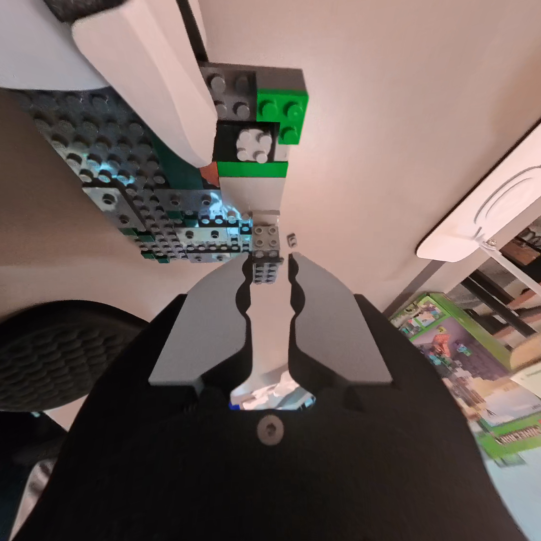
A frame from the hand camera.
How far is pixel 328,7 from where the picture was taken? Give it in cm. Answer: 11.9 cm.
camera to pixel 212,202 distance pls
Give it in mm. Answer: 122 mm.
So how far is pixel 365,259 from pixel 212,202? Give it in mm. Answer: 248 mm.
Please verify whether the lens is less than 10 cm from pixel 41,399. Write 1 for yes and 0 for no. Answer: 0
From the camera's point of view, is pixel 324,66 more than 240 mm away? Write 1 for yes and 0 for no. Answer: 0
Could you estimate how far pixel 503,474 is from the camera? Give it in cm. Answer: 350.4 cm.
